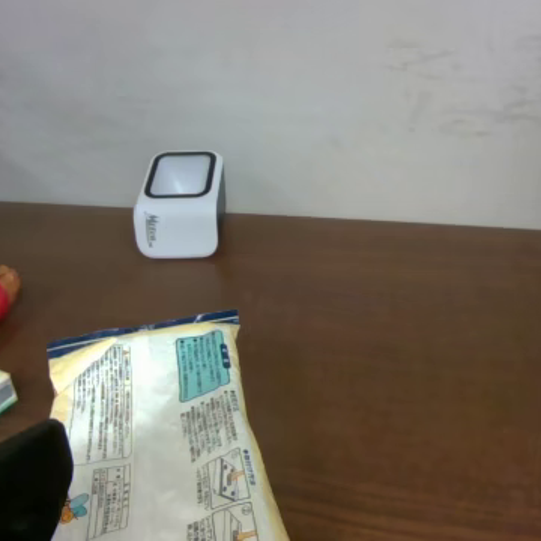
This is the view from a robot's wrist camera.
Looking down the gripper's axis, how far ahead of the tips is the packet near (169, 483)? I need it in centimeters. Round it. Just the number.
11
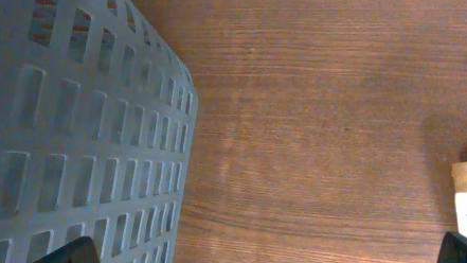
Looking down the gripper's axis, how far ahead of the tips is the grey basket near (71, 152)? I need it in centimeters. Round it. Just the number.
8
